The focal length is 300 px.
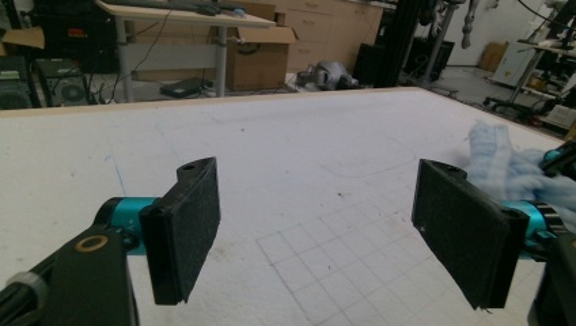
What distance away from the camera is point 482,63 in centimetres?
426.5

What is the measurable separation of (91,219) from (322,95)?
42.8cm

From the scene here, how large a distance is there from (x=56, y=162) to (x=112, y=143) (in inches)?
2.04

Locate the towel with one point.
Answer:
[500, 159]

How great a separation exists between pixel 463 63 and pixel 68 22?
4666 millimetres

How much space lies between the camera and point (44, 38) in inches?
80.78

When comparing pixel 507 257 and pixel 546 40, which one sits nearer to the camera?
pixel 507 257

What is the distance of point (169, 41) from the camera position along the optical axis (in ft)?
6.074

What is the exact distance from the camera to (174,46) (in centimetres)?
177.1

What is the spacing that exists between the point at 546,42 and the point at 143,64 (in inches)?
156.97

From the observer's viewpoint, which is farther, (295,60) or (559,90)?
(559,90)

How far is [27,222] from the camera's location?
0.197m

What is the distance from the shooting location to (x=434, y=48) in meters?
3.294

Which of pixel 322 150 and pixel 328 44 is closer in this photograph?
pixel 322 150

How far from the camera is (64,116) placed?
0.332 metres

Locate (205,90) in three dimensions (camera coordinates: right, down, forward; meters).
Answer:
(-0.644, -0.569, 2.300)

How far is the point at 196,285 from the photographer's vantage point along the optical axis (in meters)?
0.175

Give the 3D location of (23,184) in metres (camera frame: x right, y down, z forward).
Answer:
(-0.207, 0.016, 0.229)
